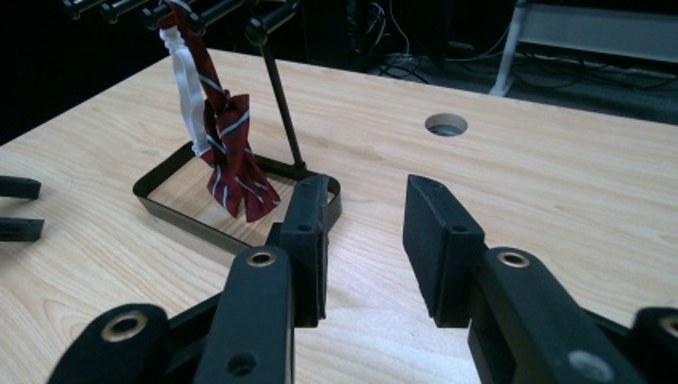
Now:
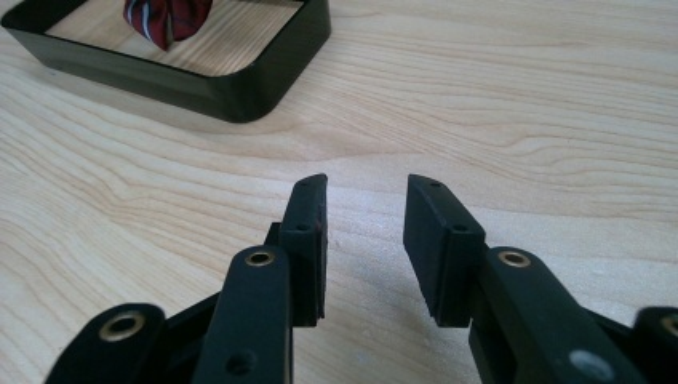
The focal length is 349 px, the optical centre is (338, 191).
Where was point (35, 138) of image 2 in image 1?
[147, 271]
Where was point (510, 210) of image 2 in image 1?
[437, 352]
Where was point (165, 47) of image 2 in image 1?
[235, 215]
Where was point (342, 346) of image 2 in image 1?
out of view
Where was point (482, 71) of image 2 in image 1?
hidden
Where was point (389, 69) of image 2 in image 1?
[376, 246]
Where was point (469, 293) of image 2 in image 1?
on the gripper
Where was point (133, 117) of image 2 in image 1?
[212, 262]
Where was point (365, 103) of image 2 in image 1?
[359, 269]
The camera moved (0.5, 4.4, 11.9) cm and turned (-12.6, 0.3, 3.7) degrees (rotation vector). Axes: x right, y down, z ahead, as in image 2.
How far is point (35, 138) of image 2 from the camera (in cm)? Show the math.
Same point in image 1: (147, 271)
Lens distortion: small
Corrected for the turn = (147, 271) rotated by (12.6, -0.3, -3.7) degrees = (153, 205)
Parallax in x = 153 - 35 = 118 px
Pixels from centre = 153 - 338 = -185 px
Depth = (focal length · move right - pixels from centre · move ahead) / parallax = (349 · 0.5 - (-185) · 11.9) / 118 = (174.5 - (-2201.5)) / 118 = 2376 / 118 = 20.1 cm
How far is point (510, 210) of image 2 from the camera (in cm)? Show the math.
Same point in image 1: (437, 352)
Lens distortion: small
Corrected for the turn = (437, 352) rotated by (12.6, -0.3, -3.7) degrees = (435, 260)
Parallax in x = 435 - 510 = -75 px
Pixels from centre = 435 - 338 = 97 px
Depth = (focal length · move right - pixels from centre · move ahead) / parallax = (349 · 0.5 - 97 · 11.9) / (-75) = (174.5 - 1154.3) / (-75) = -979.8 / (-75) = 13.1 cm
